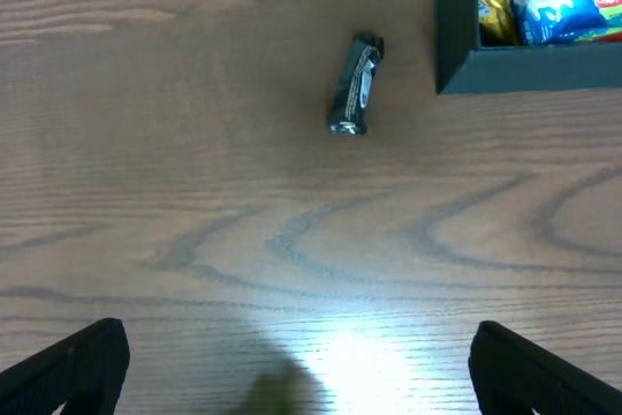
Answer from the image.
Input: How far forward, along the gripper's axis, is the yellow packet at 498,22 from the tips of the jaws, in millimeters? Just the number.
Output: 228
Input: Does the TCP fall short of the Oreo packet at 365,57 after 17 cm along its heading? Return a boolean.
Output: True
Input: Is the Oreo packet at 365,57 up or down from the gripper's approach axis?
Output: up
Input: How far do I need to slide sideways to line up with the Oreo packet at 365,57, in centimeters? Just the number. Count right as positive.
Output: +5.5
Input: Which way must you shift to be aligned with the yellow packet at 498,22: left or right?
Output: right
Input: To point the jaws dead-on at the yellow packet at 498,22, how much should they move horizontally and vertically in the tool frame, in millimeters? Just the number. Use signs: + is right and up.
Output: [+146, +75]
